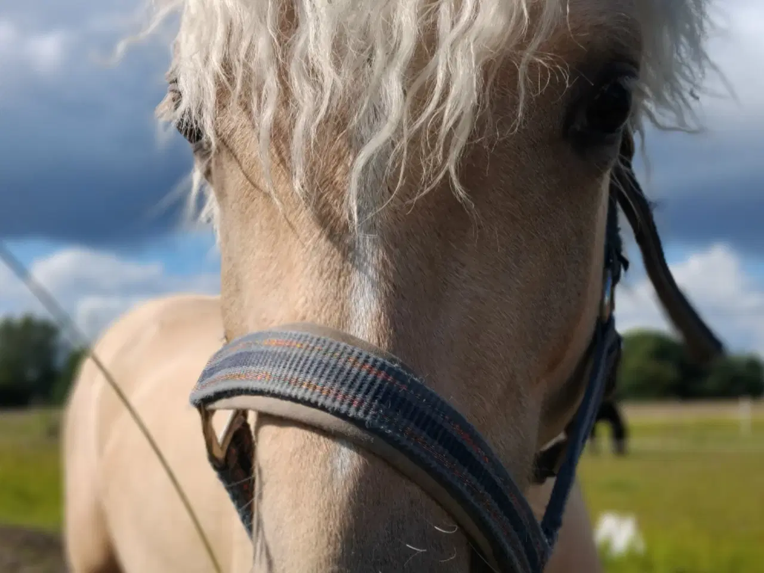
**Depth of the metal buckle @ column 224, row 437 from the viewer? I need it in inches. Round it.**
Around 32 inches.

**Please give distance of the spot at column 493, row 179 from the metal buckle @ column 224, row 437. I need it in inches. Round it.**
Around 10 inches.

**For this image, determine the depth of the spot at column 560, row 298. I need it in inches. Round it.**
Around 31 inches.

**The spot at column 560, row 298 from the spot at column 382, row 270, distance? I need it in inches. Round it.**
Around 5 inches.

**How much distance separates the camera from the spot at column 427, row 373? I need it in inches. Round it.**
Around 29 inches.

